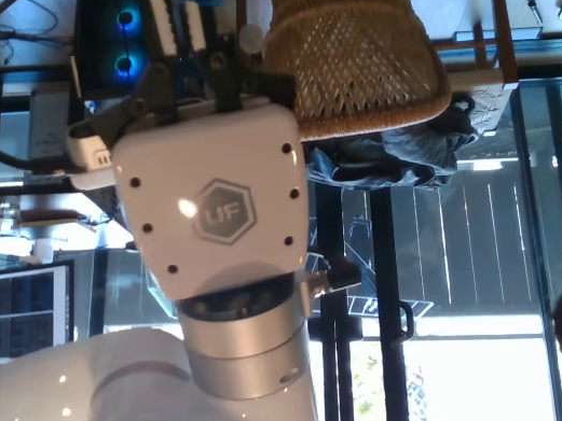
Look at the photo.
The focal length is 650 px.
### Is it point (401, 174) or point (440, 389) that's farther from the camera?
[A] point (440, 389) [B] point (401, 174)
[A] point (440, 389)

### Is it point (388, 304) or point (351, 43) that's farther from the camera?
[A] point (388, 304) [B] point (351, 43)
[A] point (388, 304)

### Is it point (26, 70) or point (503, 232) that's farther from the camera?
[A] point (26, 70) [B] point (503, 232)
[B] point (503, 232)

